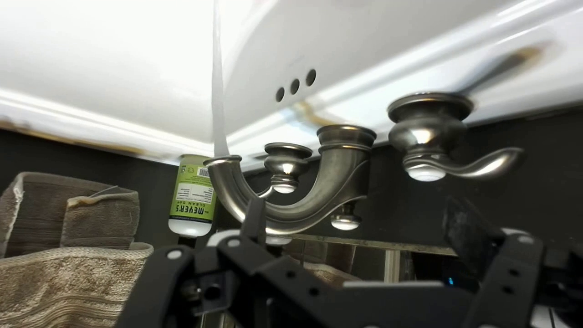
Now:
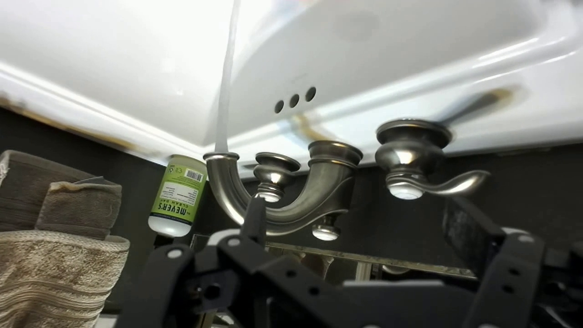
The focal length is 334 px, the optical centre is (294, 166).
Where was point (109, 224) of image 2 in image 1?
[131, 231]
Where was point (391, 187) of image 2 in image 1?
[409, 170]
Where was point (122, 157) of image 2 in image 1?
[135, 163]
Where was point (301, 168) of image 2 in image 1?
[314, 154]
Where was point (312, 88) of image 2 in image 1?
[312, 71]
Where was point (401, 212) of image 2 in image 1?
[425, 192]
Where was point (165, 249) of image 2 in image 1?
on the gripper
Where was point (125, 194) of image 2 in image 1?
[143, 199]
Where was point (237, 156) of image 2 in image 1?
[239, 158]
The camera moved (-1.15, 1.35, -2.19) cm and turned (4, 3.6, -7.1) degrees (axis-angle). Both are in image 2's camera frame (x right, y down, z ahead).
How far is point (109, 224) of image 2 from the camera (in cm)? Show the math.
Match in image 1: (131, 231)
Lens distortion: small
With the camera's turn undone = (131, 231) rotated by (-4, -3.6, 7.1) degrees = (93, 235)
Parallax in x = 93 - 109 = -16 px
Pixels from centre = 93 - 294 = -201 px
Depth = (focal length * move right - pixels from centre * move ahead) / parallax = (334 * (-1.15) - (-201) * (-2.19)) / (-16) = (-384.1 - 440.19) / (-16) = -824.29 / (-16) = 51.5 cm
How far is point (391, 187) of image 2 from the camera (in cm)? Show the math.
Match in image 1: (409, 170)
Lens distortion: small
With the camera's turn undone = (409, 170) rotated by (-4, -3.6, 7.1) degrees = (384, 206)
Parallax in y = 206 - 187 = 19 px
Pixels from centre = 206 - 166 = 40 px
Depth = (focal length * move down - pixels from centre * move ahead) / parallax = (334 * 1.35 - 40 * (-2.19)) / 19 = (450.9 - (-87.6)) / 19 = 538.5 / 19 = 28.3 cm
